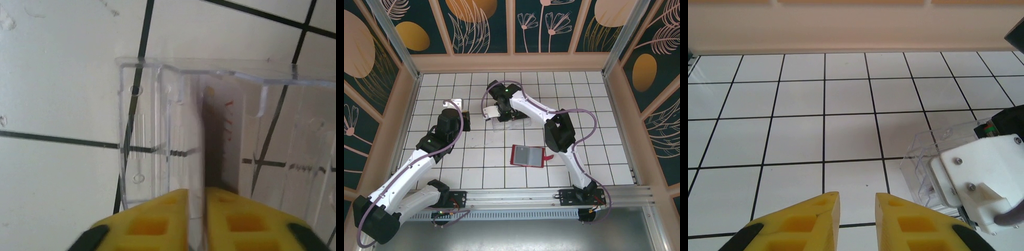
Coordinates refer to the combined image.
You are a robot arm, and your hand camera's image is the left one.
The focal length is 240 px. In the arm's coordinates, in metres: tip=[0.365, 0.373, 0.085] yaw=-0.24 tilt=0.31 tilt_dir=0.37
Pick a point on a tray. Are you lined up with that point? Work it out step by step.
Tray: at (138, 116)
Going straight down, the gripper lands at: (169, 136)
Gap right in the picture: about -0.019 m
Gap up in the picture: about 0.016 m
Picture right, in the arm's axes = (cos(yaw), sin(yaw)) = (cos(-0.24), sin(-0.24)) = (0.971, -0.238)
Picture up, in the arm's axes = (-sin(yaw), cos(yaw)) = (0.238, 0.971)
Move = gap right * picture right + gap up * picture up = -0.019 * (0.971, -0.238) + 0.016 * (0.238, 0.971) = (-0.015, 0.020) m
Goal = tip + move = (0.365, 0.373) + (-0.015, 0.020) = (0.350, 0.393) m
Distance to move = sqrt((-0.015)^2 + 0.020^2) = 0.025 m
Lined up (within 0.02 m)? 0.025 >= 0.02, so no
